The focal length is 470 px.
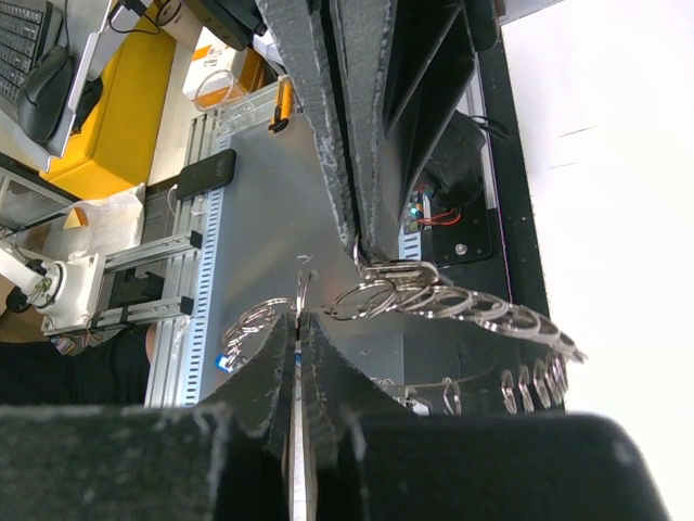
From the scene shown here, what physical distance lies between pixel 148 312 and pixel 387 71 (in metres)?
0.784

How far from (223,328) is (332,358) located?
66.5 centimetres

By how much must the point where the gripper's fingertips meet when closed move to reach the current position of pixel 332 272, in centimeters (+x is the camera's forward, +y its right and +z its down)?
(52.2, -0.7, -0.1)

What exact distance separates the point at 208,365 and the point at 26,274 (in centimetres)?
44.6

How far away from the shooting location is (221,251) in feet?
2.621

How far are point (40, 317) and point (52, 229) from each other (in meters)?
2.115

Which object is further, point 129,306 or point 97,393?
point 97,393

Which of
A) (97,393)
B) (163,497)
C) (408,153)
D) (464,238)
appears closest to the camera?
(163,497)

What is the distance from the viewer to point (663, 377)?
0.453 meters

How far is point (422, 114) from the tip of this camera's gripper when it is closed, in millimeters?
81

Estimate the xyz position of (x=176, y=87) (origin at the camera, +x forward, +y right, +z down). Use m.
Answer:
(2.652, -1.000, -1.012)

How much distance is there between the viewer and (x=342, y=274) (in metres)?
0.662

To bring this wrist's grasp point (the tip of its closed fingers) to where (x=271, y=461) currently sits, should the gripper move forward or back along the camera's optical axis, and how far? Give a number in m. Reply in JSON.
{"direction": "back", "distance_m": 0.104}

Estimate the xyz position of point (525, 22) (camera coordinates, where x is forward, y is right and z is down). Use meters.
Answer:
(0.672, 0.245, -0.330)

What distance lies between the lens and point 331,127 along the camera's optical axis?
0.135 metres

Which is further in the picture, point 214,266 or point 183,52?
point 183,52

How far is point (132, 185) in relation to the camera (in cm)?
236.7

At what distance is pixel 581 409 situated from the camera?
47.2 cm

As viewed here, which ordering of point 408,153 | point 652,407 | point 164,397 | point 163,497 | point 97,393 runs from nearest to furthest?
point 163,497 → point 408,153 → point 652,407 → point 164,397 → point 97,393

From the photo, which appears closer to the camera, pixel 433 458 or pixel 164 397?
pixel 433 458

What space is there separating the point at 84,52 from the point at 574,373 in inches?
23.27

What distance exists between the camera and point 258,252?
0.757 meters

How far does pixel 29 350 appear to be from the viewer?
0.956 m

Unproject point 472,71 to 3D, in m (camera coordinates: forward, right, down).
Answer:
(0.165, 0.043, -0.065)

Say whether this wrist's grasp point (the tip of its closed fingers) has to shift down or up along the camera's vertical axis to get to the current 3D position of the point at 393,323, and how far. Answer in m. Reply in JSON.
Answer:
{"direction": "down", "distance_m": 0.061}

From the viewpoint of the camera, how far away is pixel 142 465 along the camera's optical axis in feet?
0.096

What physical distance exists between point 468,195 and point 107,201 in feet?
7.981
